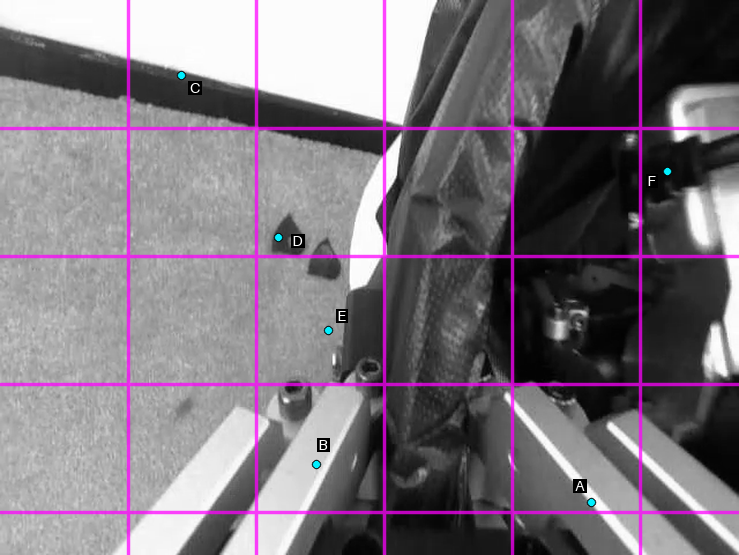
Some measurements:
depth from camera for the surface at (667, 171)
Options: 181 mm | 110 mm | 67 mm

110 mm

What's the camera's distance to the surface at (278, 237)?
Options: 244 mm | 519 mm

519 mm

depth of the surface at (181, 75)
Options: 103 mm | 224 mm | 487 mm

487 mm

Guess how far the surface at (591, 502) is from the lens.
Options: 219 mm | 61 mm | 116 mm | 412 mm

61 mm

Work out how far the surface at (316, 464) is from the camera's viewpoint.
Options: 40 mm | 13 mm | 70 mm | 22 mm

70 mm

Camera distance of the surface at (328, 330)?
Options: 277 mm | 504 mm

504 mm

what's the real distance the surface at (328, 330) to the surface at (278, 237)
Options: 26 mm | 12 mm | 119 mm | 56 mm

119 mm

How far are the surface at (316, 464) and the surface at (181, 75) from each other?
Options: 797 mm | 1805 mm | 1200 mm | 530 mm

530 mm

